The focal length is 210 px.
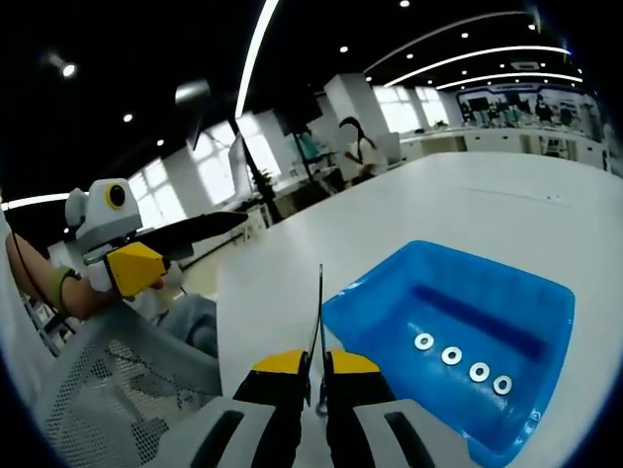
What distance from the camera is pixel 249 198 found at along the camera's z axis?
0.68 meters

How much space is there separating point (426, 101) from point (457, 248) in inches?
258.03

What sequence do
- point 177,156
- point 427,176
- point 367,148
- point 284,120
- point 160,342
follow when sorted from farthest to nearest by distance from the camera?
1. point 177,156
2. point 367,148
3. point 284,120
4. point 427,176
5. point 160,342

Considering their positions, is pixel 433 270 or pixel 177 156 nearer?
pixel 433 270

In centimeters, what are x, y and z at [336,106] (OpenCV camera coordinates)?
(49.4, -259.4, 363.9)

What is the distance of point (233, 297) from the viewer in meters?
0.34

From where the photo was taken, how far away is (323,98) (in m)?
4.00

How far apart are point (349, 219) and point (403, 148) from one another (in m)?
2.90

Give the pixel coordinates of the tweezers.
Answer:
[318, 313]

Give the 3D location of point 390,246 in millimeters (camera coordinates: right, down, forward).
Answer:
(119, 18, 301)

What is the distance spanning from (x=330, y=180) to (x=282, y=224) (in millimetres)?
1997

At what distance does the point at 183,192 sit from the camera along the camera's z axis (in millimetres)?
3492

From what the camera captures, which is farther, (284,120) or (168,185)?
(168,185)

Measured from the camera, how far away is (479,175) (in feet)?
1.41

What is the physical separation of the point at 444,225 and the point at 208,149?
427.3cm

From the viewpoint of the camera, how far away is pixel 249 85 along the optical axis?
2869mm

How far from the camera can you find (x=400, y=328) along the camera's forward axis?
0.16 metres

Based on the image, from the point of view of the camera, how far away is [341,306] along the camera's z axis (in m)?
0.16
